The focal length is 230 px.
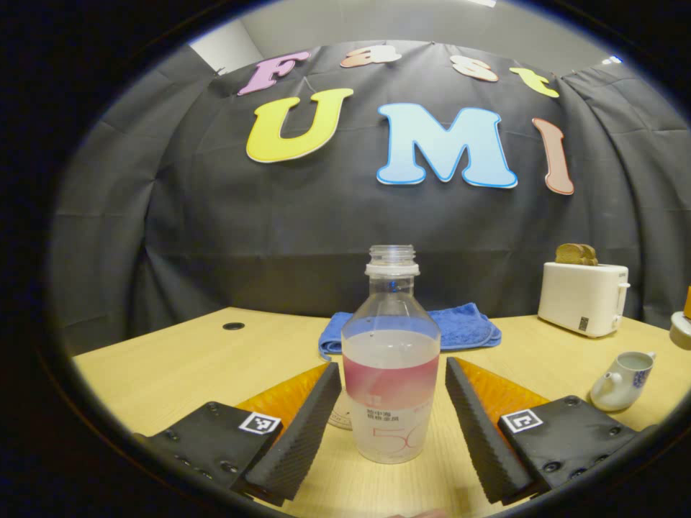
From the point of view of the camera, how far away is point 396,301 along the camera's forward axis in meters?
0.136

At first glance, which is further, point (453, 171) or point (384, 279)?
point (453, 171)

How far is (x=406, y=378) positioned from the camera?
114mm

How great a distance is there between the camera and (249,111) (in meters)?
0.625

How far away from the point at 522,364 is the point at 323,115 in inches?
32.80

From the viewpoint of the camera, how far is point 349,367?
0.432ft

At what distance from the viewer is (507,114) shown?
17.41 inches

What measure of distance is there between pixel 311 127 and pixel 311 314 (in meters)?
0.614

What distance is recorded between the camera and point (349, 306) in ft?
1.948

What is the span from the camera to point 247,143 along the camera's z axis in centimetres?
62.3

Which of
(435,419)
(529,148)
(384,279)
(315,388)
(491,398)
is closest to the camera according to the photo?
(491,398)

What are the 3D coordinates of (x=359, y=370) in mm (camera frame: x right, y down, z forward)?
(6, 77, 125)

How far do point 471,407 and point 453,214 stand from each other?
522 mm

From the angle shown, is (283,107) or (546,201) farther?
(283,107)

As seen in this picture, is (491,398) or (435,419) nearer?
(491,398)

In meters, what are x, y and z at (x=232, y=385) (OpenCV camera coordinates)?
(-0.178, 0.204, 0.262)

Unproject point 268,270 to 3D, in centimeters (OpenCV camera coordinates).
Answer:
(-22.1, 3.5, 63.3)

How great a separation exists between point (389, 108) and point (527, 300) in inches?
29.11

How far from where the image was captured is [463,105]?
1.553 feet

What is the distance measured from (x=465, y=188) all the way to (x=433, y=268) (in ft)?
0.816

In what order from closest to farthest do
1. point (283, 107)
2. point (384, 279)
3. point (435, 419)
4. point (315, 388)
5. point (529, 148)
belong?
point (315, 388) → point (384, 279) → point (435, 419) → point (529, 148) → point (283, 107)

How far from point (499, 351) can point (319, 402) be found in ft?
1.222

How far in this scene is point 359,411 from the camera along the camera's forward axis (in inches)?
4.96
